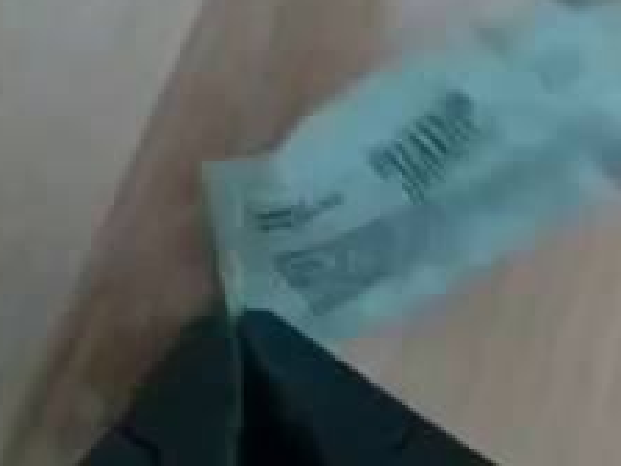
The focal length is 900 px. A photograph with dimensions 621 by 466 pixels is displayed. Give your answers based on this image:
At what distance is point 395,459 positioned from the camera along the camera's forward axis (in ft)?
0.234

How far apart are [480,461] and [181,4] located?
5.2 cm

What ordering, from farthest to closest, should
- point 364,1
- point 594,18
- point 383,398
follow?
point 594,18
point 364,1
point 383,398

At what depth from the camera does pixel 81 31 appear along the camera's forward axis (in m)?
0.086

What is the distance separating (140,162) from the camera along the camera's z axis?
9.1cm

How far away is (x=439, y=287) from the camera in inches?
4.67

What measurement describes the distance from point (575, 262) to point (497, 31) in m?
0.035

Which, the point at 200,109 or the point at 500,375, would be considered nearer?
the point at 200,109

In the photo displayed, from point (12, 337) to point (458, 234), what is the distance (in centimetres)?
5.9

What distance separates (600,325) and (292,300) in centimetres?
5.2

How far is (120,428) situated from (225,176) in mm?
33

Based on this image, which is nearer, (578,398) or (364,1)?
(364,1)

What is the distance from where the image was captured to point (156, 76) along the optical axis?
0.299 ft

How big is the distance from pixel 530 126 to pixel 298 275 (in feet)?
0.127

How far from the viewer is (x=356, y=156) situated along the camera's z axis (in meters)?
0.108

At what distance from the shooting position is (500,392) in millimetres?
127

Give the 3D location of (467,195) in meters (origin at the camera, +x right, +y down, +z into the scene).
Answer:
(0.019, -0.005, 0.118)

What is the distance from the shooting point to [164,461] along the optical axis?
0.068 meters

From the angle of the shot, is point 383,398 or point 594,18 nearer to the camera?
point 383,398

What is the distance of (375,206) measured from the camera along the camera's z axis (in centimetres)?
11.1

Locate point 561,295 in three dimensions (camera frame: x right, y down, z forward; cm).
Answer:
(3.3, 0.8, 13.1)

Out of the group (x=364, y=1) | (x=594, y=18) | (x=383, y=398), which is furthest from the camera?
(x=594, y=18)

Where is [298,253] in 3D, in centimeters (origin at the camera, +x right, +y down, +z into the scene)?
(-0.2, 0.2, 10.5)
